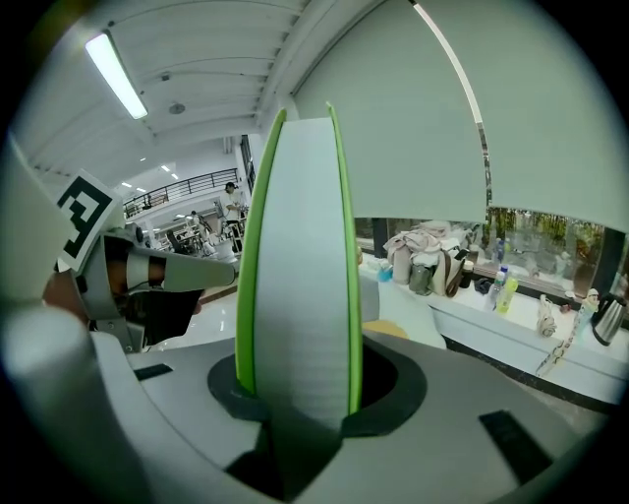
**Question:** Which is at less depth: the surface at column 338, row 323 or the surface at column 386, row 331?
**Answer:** The surface at column 338, row 323.

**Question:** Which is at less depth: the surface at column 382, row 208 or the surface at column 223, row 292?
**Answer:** The surface at column 382, row 208.

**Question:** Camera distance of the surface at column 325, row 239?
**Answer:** 0.075 metres.

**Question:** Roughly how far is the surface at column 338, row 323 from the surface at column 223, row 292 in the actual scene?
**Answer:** 2.515 metres.

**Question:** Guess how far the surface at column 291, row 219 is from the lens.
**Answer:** 0.078 metres.

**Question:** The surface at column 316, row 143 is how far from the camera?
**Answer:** 0.092 metres.

